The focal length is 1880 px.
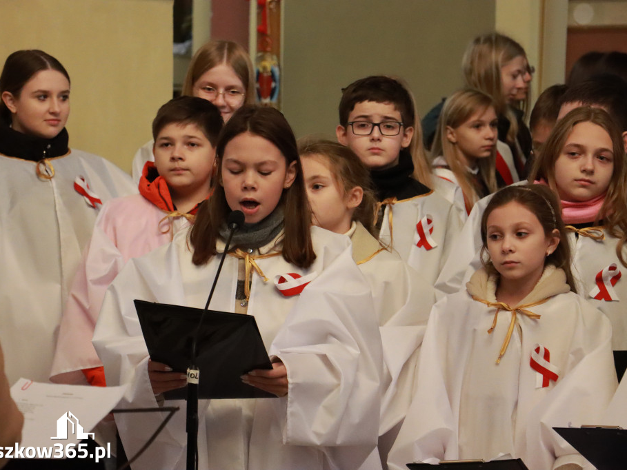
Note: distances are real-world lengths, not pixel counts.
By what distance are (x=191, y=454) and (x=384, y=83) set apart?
201 inches

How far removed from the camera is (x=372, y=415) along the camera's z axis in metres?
6.45

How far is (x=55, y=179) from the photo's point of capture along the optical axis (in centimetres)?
971

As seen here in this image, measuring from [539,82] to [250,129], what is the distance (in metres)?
8.63

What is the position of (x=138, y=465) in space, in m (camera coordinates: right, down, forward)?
(-0.62, 0.81, 6.59)

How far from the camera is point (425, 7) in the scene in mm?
15532

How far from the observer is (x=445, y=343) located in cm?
758

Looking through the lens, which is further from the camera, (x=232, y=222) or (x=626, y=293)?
(x=626, y=293)

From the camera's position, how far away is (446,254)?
958 centimetres

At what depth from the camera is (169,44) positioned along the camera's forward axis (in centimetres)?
1241

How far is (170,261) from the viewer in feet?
22.1

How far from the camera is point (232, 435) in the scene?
6437 millimetres

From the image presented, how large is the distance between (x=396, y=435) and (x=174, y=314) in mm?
2324

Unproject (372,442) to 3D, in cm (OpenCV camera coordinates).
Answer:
(20, 72, 651)

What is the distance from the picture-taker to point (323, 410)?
618 cm

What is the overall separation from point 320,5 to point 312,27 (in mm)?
204

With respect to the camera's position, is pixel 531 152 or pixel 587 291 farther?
pixel 531 152

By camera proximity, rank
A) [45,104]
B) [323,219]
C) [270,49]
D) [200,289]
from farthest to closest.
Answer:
[270,49], [45,104], [323,219], [200,289]

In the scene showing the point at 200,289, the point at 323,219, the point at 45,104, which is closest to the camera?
the point at 200,289

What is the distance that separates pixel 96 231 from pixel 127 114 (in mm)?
3718

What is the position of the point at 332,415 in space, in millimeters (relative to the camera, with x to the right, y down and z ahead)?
(61, 593, 6172)

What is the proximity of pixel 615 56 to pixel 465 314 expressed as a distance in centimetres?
463

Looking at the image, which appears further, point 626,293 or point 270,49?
point 270,49
